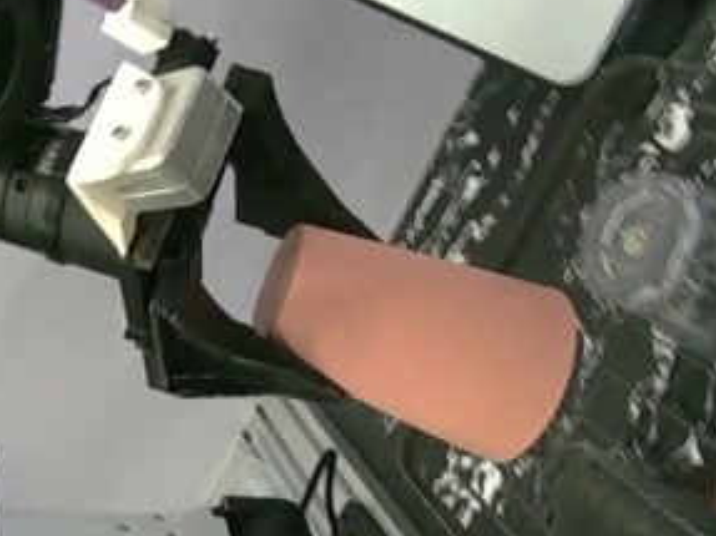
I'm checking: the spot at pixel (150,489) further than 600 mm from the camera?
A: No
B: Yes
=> B
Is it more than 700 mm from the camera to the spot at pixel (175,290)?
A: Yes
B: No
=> B
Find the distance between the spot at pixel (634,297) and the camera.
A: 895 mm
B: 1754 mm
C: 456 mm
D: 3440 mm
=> C
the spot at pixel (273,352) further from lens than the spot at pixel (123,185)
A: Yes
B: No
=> A
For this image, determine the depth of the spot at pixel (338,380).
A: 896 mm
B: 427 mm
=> B
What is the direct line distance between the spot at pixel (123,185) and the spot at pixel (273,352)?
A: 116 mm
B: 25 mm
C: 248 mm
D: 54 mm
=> A
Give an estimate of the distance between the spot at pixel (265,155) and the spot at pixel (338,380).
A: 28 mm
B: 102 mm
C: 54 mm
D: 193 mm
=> B
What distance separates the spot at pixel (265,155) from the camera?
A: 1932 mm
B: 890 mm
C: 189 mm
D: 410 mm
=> D
